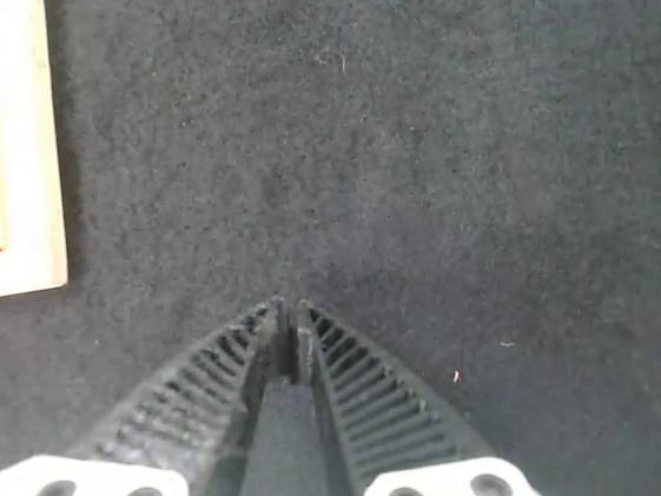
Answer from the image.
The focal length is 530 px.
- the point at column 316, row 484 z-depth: 13.2 centimetres.
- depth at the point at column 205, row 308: 13.5 centimetres.
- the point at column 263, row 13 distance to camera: 13.6 centimetres.
